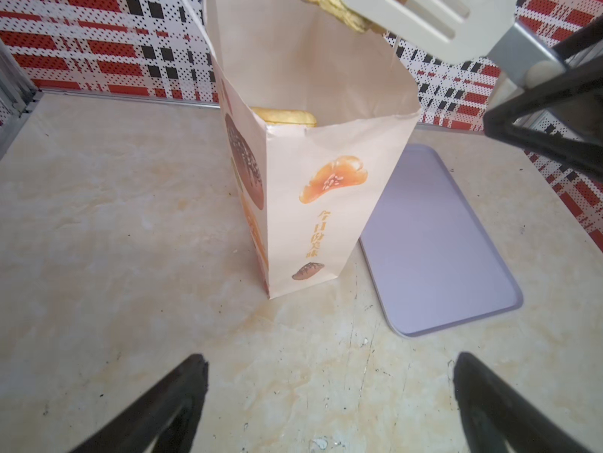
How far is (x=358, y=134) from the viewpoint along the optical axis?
0.163 m

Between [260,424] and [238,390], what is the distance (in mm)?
41

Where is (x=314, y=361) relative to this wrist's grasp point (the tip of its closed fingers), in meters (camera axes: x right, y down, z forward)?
(0.008, 0.110, 0.230)

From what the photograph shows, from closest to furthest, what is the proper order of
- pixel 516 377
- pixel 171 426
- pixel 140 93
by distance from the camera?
pixel 171 426 < pixel 516 377 < pixel 140 93

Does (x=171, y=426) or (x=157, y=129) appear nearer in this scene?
(x=171, y=426)

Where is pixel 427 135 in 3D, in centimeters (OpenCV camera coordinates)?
(33.1, -22.1, 62.5)

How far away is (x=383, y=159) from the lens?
195 mm

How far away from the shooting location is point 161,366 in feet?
1.007

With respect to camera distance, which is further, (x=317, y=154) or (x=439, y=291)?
(x=439, y=291)

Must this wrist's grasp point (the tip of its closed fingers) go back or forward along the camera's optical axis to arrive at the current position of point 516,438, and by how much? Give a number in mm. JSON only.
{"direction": "back", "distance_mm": 37}

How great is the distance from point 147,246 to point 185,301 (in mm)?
95

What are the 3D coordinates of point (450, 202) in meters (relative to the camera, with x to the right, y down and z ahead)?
(0.313, -0.047, 0.500)

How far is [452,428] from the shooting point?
0.300 meters

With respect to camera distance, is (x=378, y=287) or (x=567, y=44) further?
(x=378, y=287)

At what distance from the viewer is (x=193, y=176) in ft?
1.485

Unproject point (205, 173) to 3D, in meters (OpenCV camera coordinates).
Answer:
(-0.162, -0.086, 0.460)

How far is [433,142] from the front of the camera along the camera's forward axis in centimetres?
61.3

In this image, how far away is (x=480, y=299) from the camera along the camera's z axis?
39.4 cm

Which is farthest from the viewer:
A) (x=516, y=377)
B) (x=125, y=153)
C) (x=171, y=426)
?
(x=125, y=153)

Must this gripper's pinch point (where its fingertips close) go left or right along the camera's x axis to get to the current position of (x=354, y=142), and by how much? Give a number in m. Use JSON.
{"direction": "right", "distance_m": 0.027}

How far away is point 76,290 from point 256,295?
208mm

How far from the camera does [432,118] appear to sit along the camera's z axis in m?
0.689

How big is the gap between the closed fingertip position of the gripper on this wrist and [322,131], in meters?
0.117

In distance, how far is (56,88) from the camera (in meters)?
0.539

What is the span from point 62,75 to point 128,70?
4.36 inches

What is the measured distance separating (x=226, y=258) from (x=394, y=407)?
0.287m

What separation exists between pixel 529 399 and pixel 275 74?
21.29 inches
